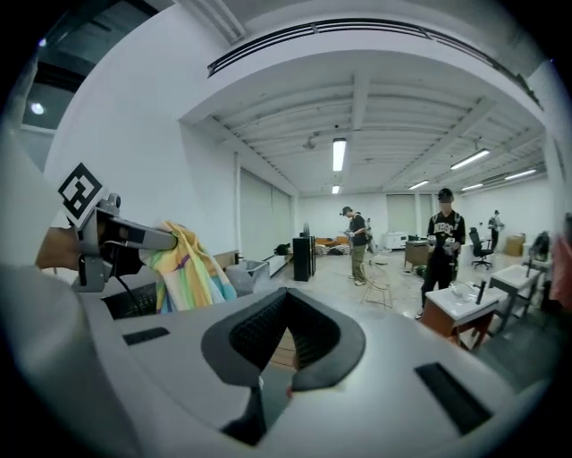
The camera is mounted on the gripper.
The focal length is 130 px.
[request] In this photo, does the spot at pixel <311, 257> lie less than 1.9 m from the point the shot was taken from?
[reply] no
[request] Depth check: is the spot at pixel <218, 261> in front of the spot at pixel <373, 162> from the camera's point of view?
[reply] yes
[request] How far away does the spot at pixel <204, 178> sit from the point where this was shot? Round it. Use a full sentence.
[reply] Measured from the camera, the spot at pixel <204, 178> is 1.6 m away.
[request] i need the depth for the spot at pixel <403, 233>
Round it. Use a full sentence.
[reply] The spot at pixel <403, 233> sits 5.0 m from the camera.
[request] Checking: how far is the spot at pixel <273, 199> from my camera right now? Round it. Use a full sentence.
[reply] From the lens, the spot at pixel <273, 199> is about 4.4 m away.
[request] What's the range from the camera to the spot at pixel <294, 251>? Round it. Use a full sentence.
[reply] The spot at pixel <294, 251> has a depth from the camera of 3.3 m.
